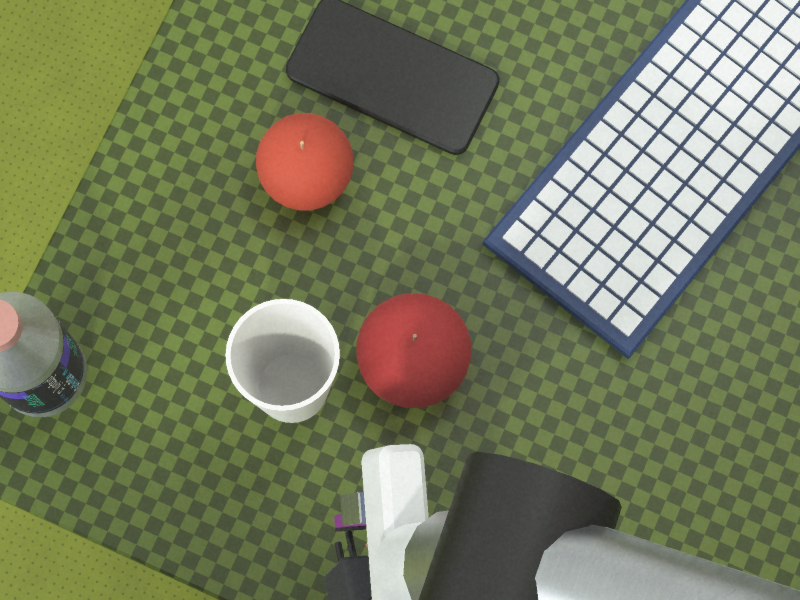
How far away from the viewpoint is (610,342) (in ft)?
3.993

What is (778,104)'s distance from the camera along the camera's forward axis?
49.23 inches

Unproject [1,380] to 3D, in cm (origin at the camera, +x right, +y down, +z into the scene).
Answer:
(-25.0, 5.0, 110.3)

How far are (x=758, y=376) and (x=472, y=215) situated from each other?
0.229 metres

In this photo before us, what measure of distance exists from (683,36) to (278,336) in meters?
0.365

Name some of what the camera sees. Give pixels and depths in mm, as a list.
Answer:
- plug (349, 574): 1070 mm
- phone (393, 75): 1263 mm

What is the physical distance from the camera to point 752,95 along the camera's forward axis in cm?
125.2

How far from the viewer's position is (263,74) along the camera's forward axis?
127.2cm

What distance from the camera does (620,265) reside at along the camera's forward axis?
122.5 cm

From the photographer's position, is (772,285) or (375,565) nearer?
(375,565)

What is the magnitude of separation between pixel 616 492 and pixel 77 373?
0.374 m

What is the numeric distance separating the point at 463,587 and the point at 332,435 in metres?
0.362

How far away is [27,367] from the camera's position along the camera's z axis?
1.100m

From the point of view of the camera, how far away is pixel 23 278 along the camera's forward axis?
2.074 meters

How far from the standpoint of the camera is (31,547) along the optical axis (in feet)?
6.560

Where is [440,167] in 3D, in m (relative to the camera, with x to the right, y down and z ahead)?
(0.029, -0.094, 1.256)
